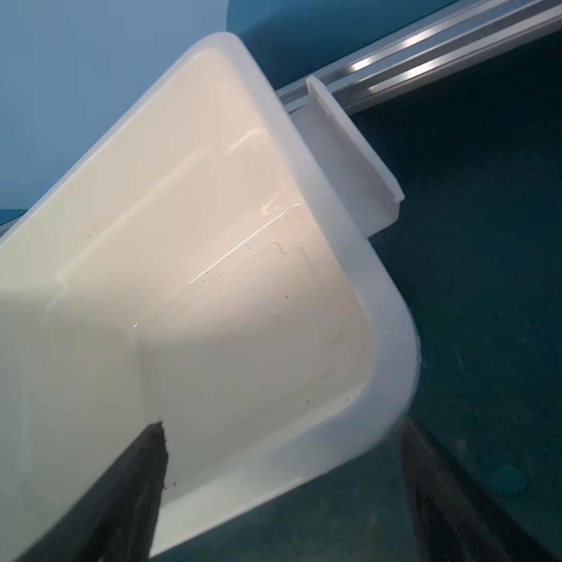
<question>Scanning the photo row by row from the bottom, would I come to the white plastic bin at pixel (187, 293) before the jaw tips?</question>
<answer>No.</answer>
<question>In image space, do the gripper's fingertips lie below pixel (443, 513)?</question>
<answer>No.</answer>
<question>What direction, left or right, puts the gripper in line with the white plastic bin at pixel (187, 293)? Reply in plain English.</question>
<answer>left</answer>
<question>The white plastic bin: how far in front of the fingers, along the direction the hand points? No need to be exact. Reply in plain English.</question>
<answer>25 centimeters forward.</answer>
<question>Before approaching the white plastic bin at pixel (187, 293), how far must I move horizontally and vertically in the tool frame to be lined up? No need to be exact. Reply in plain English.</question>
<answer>Shift 10 centimeters left and 11 centimeters down.</answer>
